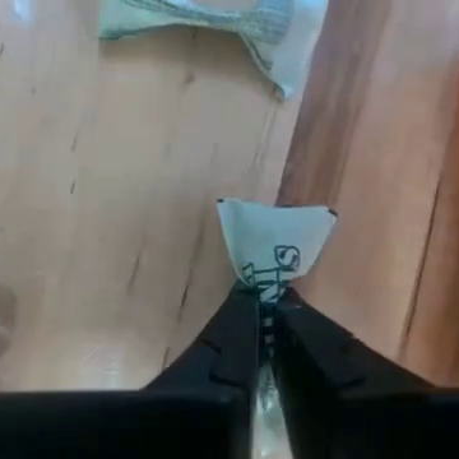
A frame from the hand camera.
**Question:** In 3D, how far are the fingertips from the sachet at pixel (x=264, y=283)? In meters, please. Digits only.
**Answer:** 0.010

